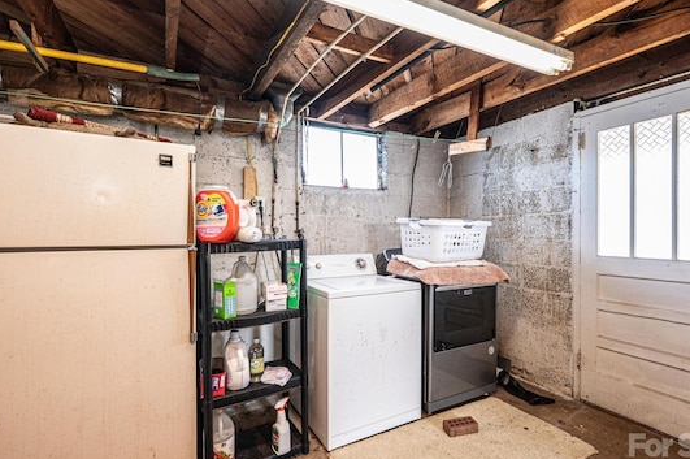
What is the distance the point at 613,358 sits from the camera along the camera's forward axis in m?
2.32

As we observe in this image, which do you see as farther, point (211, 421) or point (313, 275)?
point (313, 275)

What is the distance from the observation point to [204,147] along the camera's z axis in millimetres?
2420

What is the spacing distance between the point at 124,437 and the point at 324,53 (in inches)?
77.6

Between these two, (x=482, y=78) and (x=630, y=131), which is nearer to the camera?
(x=630, y=131)

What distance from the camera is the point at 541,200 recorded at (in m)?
2.76

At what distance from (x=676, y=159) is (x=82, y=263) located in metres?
3.18

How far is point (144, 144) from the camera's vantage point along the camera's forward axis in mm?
1453

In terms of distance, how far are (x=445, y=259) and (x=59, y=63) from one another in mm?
2727

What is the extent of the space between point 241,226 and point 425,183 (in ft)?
7.29

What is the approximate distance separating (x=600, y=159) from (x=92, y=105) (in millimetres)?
3337

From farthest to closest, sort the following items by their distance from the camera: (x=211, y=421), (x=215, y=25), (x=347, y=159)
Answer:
(x=347, y=159), (x=215, y=25), (x=211, y=421)

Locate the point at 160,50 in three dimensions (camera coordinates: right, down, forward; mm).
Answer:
(-1161, -1127, 2154)

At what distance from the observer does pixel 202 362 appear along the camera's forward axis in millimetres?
1669

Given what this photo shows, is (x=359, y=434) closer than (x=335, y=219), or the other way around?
(x=359, y=434)

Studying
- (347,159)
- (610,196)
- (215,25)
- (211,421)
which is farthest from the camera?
(347,159)

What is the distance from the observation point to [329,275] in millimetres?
2591

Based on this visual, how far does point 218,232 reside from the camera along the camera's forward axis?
1.66 m

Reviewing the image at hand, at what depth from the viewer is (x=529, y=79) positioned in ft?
7.58

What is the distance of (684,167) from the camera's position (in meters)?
2.02

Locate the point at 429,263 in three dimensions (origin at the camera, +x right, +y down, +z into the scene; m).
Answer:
(0.62, 0.25, 2.47)

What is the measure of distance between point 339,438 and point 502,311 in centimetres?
185

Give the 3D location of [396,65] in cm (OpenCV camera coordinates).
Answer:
(31, -97, 201)
